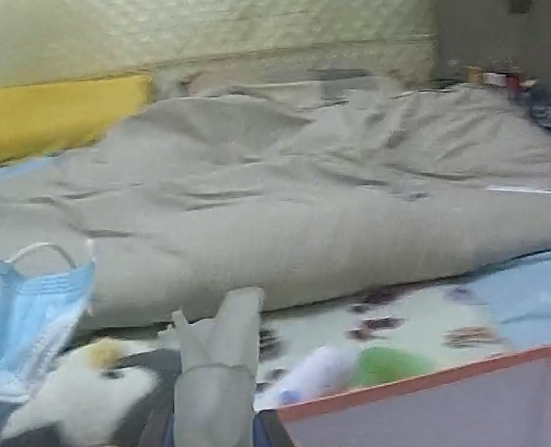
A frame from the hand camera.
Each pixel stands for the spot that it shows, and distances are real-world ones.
The distance from point (x=339, y=422) to point (x=360, y=15) is one hundred seventy-two centimetres.
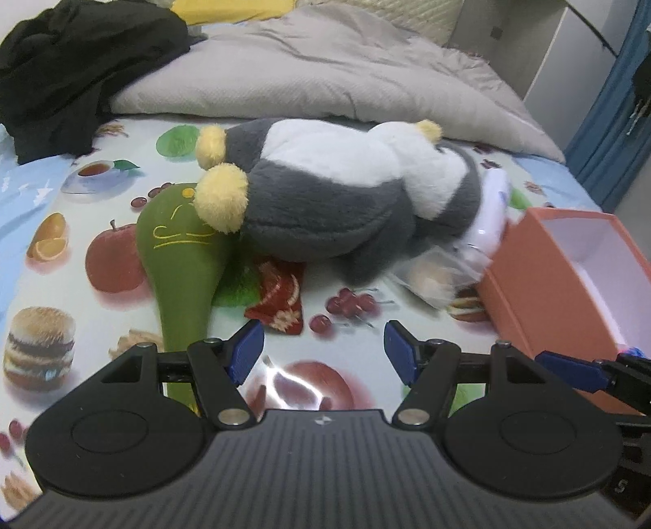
The distance from point (x=549, y=167) to point (x=208, y=284) is eighty-nine centimetres.
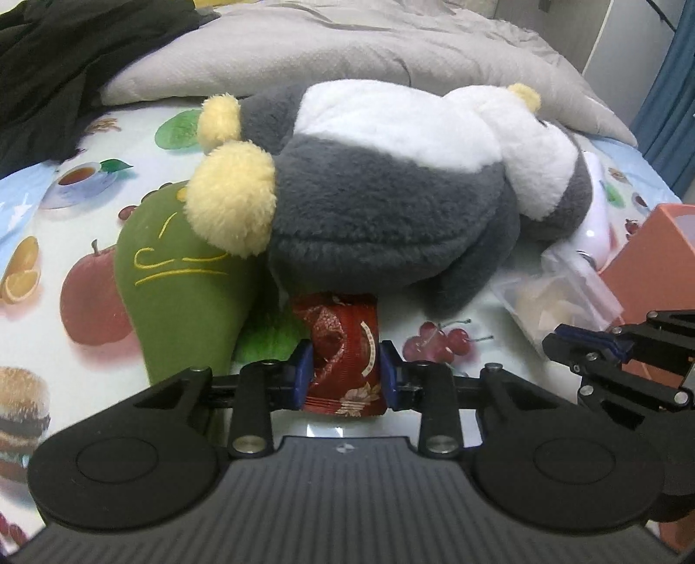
The distance from point (x=590, y=370) to point (x=597, y=272) is thirteen centimetres.
